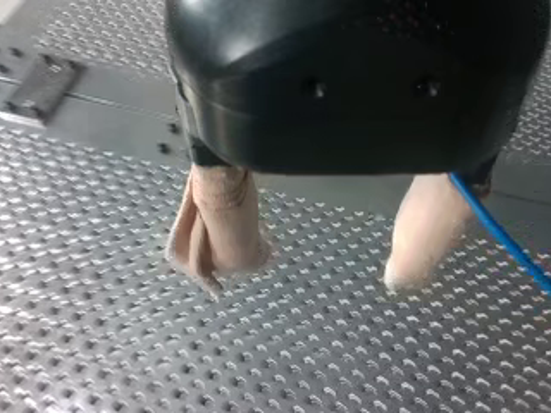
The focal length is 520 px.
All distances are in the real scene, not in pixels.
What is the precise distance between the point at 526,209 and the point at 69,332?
1.457 feet

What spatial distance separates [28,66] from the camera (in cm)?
61.6

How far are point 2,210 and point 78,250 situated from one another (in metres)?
0.09

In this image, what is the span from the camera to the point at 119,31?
0.66 m

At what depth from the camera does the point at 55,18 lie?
2.203 ft

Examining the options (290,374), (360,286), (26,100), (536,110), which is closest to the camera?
(290,374)

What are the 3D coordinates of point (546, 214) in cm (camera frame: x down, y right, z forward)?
(0.8, 27.6, 52.3)

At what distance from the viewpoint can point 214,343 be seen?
42.8 centimetres

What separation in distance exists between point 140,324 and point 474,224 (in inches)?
12.87

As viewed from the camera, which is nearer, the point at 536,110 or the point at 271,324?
the point at 271,324

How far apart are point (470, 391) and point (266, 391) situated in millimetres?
165

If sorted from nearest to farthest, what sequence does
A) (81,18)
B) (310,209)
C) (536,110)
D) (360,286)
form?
1. (360,286)
2. (310,209)
3. (536,110)
4. (81,18)

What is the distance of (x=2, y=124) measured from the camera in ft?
1.84

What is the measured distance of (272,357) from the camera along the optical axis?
423mm

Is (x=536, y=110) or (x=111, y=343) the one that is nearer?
(x=111, y=343)

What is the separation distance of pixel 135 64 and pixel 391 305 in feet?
1.33

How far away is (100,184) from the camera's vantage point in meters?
0.52

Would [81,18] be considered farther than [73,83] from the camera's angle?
Yes

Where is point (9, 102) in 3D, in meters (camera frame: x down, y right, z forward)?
(-0.110, -0.281, 0.573)

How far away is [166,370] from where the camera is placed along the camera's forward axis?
41.3 cm

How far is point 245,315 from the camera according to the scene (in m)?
0.44

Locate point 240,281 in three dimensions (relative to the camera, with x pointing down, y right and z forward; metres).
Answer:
(0.066, -0.031, 0.463)

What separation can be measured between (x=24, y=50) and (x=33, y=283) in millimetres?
315
